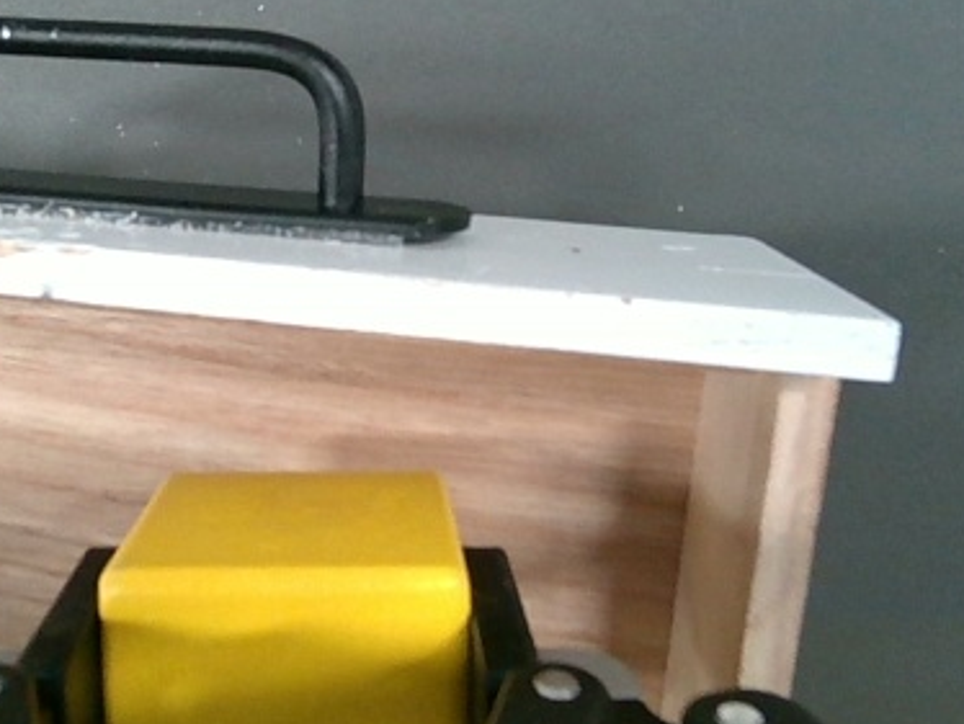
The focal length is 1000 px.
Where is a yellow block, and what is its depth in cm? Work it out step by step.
Location: (284, 606)
Endpoints: (106, 675), (467, 675)
Size in the image = 467 - 106 = 361 px
Real size: about 4.7 cm
Distance = focal length * real size / size in the image = 1000 * 4.7 / 361 = 13.0 cm
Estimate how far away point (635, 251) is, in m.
0.189
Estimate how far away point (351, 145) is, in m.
0.180
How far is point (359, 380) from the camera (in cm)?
21.7
